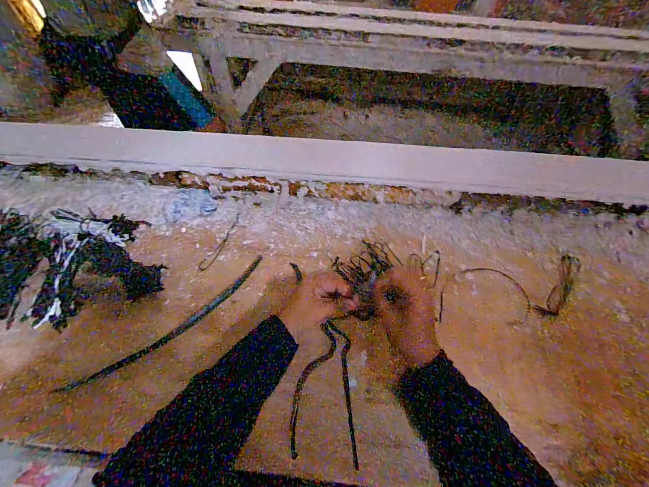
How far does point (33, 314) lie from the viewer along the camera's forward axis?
0.409 metres

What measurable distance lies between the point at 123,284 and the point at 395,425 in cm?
44.3

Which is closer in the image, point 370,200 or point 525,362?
point 525,362

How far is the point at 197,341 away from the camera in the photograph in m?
0.434

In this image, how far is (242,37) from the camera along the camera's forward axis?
124.7cm

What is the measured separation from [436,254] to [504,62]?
1005 millimetres

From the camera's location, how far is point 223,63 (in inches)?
50.54

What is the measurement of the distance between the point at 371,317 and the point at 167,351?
0.294m

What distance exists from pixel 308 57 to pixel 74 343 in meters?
1.327

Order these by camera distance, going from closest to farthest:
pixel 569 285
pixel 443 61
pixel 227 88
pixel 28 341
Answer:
pixel 28 341
pixel 569 285
pixel 443 61
pixel 227 88

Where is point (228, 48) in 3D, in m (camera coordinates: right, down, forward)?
(-0.399, -0.814, 1.257)

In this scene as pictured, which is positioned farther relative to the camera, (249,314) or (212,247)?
(212,247)

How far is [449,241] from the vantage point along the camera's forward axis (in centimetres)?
57.0

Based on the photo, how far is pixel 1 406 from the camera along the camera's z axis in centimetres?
34.7

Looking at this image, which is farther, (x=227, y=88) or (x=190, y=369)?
(x=227, y=88)

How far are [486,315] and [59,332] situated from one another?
0.617m

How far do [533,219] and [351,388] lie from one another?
1.587 ft

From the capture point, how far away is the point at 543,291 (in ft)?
1.627

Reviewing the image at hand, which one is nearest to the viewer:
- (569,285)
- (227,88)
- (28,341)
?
(28,341)

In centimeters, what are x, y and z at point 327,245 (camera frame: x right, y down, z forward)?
(0.6, 0.4, 54.7)

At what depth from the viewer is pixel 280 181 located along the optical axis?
0.595m

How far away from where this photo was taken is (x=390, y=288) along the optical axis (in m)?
0.478

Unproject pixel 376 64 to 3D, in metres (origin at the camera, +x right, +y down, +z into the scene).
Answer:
(0.215, -0.746, 1.260)
